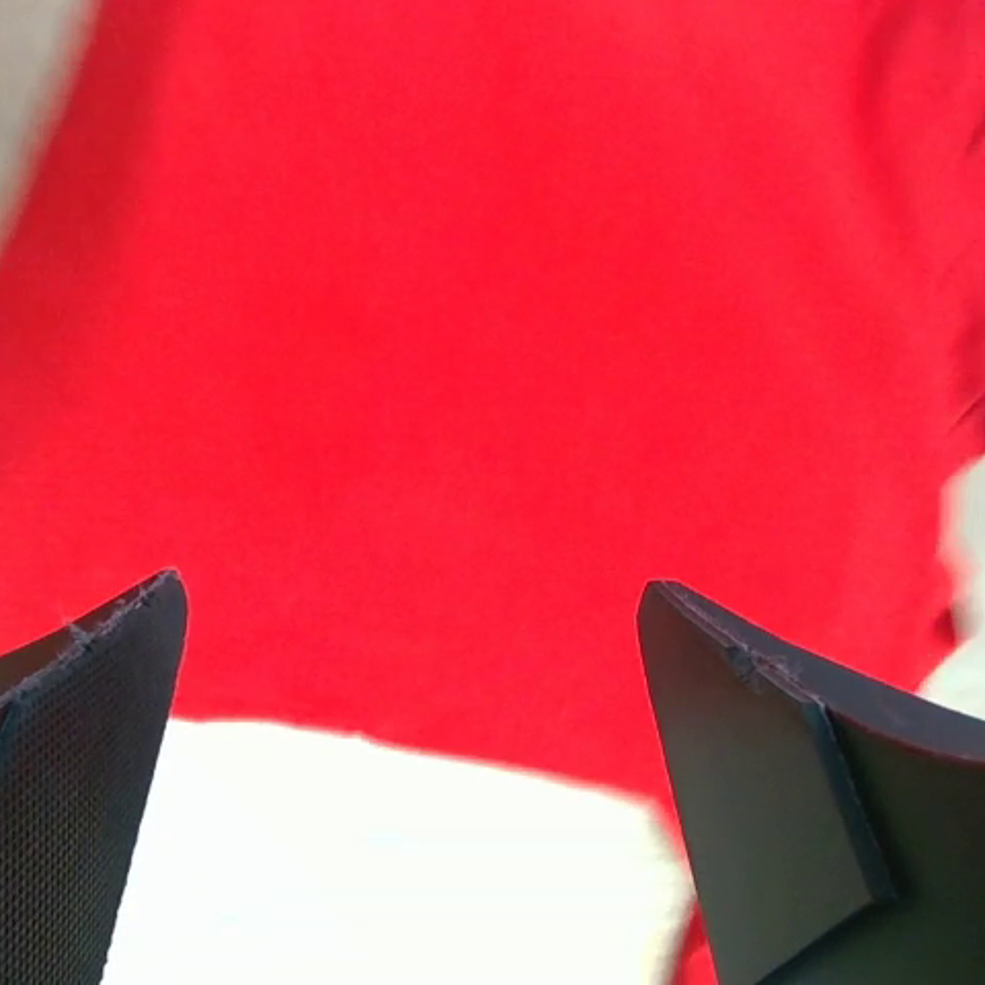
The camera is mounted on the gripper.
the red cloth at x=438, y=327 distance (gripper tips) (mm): 220
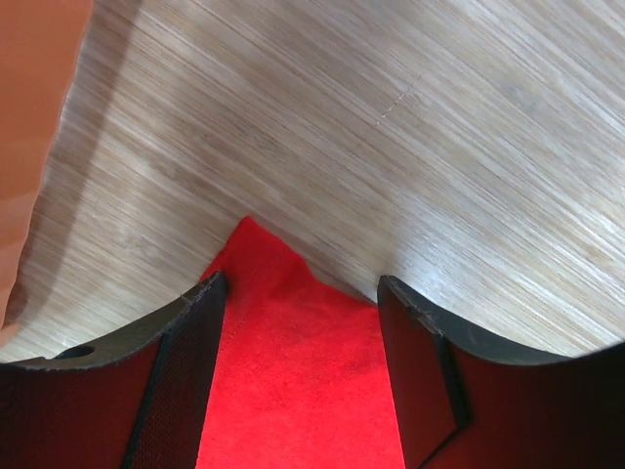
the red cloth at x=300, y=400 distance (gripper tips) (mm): 57
